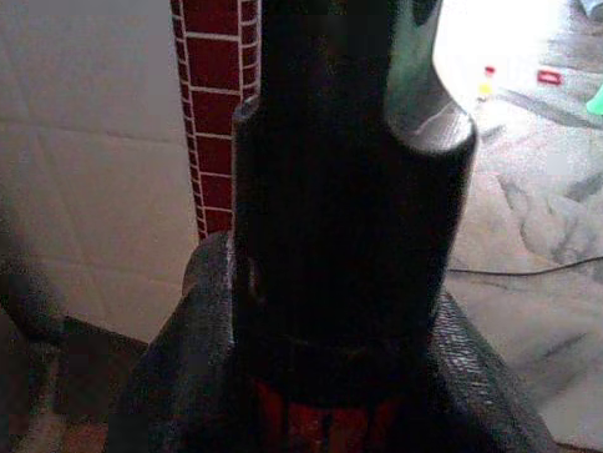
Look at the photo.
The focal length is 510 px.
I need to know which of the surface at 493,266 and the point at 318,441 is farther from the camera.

The surface at 493,266 is further.

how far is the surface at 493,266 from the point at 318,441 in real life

Just about 43.4in.

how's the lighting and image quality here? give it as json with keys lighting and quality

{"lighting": "uneven, bright at the top right and dark in the middle", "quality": "grainy and a bit soft"}

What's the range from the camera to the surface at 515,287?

The surface at 515,287 sits about 41.4in away.

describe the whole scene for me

a dark, shiny object with a rounded body stands in the centre and blocks much of the view, with something dark and textured spreading out on both sides below it. on the left there are white tiles with a vertical band of small red tiles. on the right is a pale surface with grey streaks, a thin dark cable across it and a few small colourful items near the top.

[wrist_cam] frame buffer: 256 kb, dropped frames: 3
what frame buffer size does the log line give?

the frame buffer is 256 kb.

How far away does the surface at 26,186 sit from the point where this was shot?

Somewhere near 23.4in.

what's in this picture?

a big dark cylinder-shaped object fills the middle of the view, with white tiles and a red tile strip on the left and a pale grey-streaked surface on the right.

